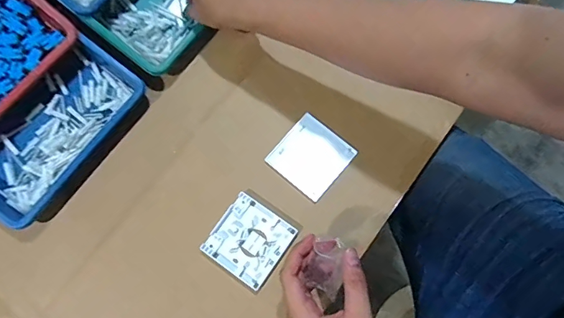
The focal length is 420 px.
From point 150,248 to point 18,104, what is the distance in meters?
0.253

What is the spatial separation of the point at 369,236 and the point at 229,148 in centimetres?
21.2

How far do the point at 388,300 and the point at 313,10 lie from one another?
0.974 meters

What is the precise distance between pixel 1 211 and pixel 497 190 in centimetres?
61.0

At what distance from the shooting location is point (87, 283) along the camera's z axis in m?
0.538

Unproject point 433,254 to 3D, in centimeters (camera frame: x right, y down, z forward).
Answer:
(18.6, 11.7, 51.7)

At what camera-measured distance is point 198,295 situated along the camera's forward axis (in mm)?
546

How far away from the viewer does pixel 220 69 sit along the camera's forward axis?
0.581 metres

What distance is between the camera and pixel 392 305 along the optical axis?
1.178m

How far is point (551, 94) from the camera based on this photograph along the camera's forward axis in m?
0.289

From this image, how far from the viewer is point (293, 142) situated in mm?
551

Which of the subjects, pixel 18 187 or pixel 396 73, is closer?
pixel 396 73

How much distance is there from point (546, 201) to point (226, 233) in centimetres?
39.5

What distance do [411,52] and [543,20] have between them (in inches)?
4.10

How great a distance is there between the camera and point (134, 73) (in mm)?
554

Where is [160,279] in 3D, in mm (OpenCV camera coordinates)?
(-160, 158, 555)

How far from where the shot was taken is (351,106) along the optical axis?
0.567 m

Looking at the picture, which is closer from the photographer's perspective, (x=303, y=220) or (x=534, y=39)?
(x=534, y=39)

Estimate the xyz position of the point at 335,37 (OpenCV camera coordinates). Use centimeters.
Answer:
(5.3, -12.2, 42.1)

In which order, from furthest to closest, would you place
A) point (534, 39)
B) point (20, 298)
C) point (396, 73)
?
1. point (20, 298)
2. point (396, 73)
3. point (534, 39)

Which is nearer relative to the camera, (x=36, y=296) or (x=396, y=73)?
(x=396, y=73)

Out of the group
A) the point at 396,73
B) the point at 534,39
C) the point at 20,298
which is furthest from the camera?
the point at 20,298

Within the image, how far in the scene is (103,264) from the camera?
54.8 cm
